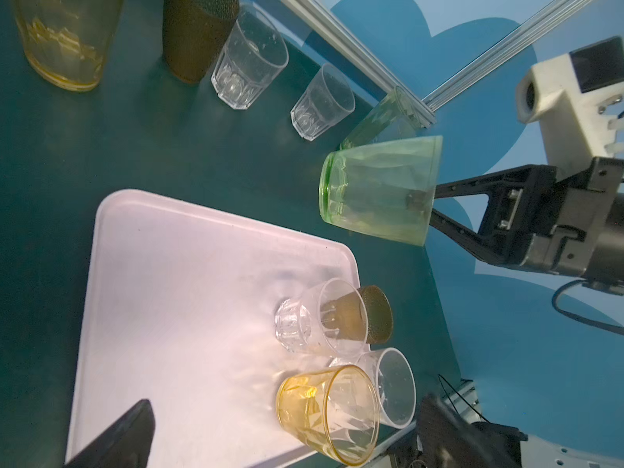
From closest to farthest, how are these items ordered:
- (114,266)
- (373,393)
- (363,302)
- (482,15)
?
(114,266) → (373,393) → (363,302) → (482,15)

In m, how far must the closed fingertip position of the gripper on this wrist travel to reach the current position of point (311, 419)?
0.190

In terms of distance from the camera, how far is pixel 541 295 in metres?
0.627

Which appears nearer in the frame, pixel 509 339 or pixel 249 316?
pixel 249 316

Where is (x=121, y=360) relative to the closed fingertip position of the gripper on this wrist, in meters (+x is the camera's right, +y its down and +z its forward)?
(-0.151, 0.041, 0.110)

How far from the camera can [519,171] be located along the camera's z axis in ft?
0.686

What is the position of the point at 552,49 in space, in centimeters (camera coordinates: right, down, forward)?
(53.8, -38.8, 69.4)

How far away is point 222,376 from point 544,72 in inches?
13.94

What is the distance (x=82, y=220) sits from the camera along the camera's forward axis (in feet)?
0.705

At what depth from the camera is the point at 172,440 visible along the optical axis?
0.674 ft

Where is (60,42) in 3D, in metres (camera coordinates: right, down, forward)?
(-0.208, -0.148, 0.208)

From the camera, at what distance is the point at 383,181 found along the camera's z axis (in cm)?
20.1

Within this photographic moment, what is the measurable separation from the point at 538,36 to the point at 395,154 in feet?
2.557

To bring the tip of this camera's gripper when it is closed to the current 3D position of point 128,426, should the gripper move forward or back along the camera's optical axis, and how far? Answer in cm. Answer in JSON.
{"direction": "back", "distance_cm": 2.1}

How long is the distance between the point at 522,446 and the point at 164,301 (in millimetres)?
493

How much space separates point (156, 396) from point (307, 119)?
42.7 cm

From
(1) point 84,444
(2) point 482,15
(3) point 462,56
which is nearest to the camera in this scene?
(1) point 84,444

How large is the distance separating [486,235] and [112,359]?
314mm

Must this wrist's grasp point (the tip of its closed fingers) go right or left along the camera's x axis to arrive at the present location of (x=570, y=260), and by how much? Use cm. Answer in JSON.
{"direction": "right", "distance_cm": 16.8}

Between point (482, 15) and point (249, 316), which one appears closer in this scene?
point (249, 316)

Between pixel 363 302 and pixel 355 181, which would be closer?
pixel 355 181

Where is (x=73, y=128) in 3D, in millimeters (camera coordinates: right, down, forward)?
(-227, -93, 235)

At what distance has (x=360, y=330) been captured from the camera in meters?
0.317

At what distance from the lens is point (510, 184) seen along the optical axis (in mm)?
209

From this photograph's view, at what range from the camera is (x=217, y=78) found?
0.372 m

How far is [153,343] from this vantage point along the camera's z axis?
0.220m

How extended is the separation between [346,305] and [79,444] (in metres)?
0.276
